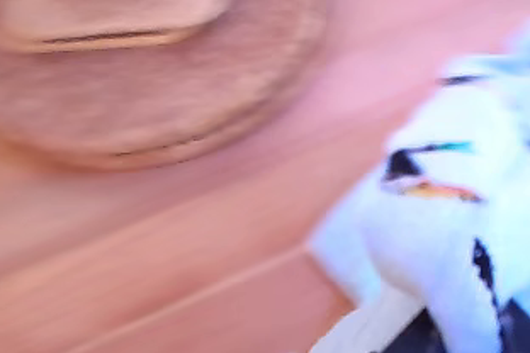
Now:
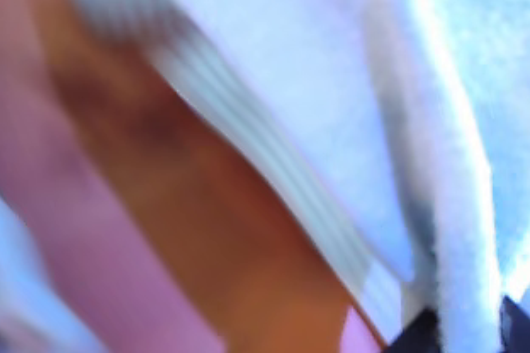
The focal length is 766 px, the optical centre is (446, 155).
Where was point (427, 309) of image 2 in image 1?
on the gripper
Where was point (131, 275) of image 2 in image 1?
out of view
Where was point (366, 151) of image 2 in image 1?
out of view
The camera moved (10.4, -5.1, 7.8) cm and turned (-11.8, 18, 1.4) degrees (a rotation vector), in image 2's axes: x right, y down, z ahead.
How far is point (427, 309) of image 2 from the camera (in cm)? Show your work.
In image 1: it moves with the camera, so can't triangulate
Depth ~ 12.3 cm
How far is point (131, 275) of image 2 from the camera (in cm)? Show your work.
In image 1: out of view, so can't triangulate
Depth ~ 19.5 cm
